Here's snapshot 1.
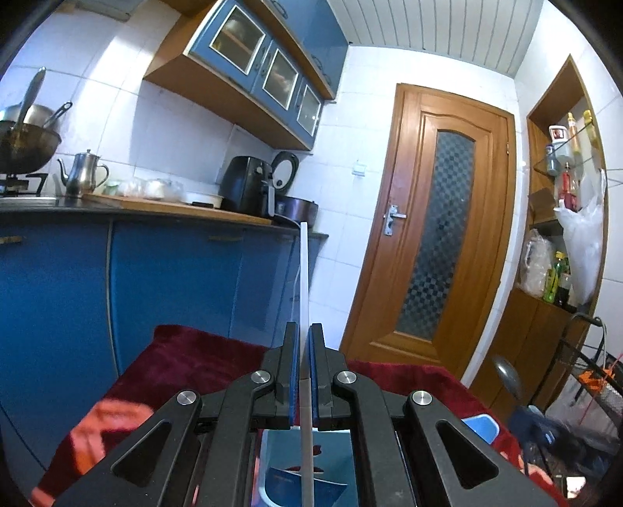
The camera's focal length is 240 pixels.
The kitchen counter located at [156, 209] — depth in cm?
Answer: 43.5 centimetres.
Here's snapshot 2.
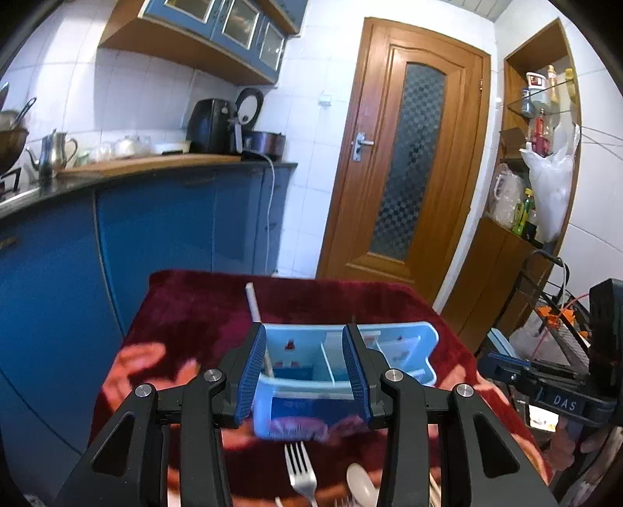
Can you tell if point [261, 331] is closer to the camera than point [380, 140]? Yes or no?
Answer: Yes.
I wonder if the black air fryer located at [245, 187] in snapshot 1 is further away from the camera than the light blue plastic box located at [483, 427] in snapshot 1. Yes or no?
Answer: Yes.
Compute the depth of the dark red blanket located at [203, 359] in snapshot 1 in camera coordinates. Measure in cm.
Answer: 32.0 centimetres.
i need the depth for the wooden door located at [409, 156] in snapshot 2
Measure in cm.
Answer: 121.2 centimetres.
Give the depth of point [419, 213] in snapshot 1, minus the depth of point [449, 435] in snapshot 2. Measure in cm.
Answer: 119.4 centimetres.
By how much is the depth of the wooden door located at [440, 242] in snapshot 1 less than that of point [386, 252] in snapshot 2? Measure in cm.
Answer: 26.0 centimetres.
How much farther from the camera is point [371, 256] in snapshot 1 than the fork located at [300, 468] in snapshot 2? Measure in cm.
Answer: 120.6 centimetres.
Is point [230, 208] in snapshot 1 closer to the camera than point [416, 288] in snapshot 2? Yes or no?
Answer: Yes.
